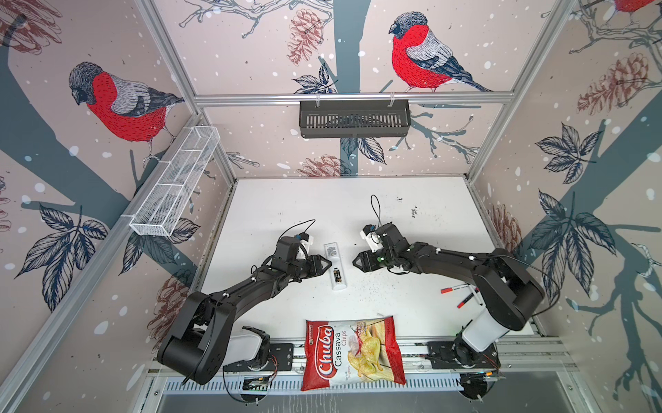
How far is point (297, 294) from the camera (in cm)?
87.9
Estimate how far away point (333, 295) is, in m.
0.88
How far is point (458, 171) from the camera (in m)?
1.27
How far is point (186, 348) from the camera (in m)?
0.42
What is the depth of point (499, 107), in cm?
100.5
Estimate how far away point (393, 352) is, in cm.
73.7
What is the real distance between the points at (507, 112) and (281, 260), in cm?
101.2
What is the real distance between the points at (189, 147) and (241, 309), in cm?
66.7
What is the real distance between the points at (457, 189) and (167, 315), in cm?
127.1
